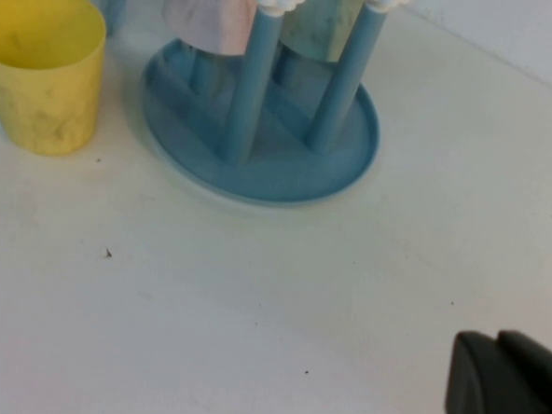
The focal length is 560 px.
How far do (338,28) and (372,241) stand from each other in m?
0.15

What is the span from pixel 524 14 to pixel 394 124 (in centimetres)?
18.4

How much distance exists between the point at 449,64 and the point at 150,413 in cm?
42.3

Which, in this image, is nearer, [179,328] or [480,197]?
[179,328]

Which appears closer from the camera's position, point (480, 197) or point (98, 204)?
point (98, 204)

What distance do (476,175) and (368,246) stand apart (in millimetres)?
132

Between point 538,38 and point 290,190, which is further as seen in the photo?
point 538,38

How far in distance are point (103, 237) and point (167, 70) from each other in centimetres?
16.5

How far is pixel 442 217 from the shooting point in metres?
0.44

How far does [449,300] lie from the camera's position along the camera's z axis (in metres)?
0.39

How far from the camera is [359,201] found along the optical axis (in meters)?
0.43

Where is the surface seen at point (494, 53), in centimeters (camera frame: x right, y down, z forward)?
(22.0, -15.4, 58.3)

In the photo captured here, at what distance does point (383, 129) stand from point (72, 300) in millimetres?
285

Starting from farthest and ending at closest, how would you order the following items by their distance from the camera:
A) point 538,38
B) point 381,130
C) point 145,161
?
point 538,38
point 381,130
point 145,161

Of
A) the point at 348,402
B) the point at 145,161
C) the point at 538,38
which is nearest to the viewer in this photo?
the point at 348,402

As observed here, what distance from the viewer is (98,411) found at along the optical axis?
11.82 inches

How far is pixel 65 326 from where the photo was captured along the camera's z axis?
322 mm

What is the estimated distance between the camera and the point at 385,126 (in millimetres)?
484

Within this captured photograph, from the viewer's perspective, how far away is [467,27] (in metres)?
0.58

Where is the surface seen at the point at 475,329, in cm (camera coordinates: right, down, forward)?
(13.4, 8.3, 38.4)

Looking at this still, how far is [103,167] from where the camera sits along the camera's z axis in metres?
0.39

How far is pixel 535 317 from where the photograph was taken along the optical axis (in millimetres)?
402

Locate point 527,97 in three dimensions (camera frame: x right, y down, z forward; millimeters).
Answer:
(239, -104, 550)
